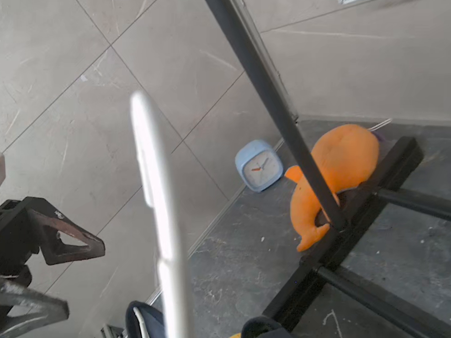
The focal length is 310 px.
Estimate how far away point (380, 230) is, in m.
0.49
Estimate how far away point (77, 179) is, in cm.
65.9
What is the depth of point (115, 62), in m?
0.64
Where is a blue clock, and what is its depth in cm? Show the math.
Location: (260, 166)
Opposite edges: (245, 145), (271, 184)
Span in the image = √((271 − 245)² + (184 − 145)²) = 47 px
True span ≈ 10.2 cm
Depth = focal length × true span ÷ span in the image = 310 × 10.2 ÷ 47 = 67.3 cm
